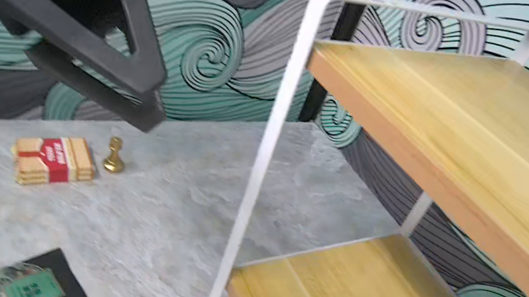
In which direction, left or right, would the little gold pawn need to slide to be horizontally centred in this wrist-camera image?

right

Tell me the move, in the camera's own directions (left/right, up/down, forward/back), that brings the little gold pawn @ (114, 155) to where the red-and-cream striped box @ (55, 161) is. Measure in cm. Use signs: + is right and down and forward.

(-7.3, 1.0, -2.5)

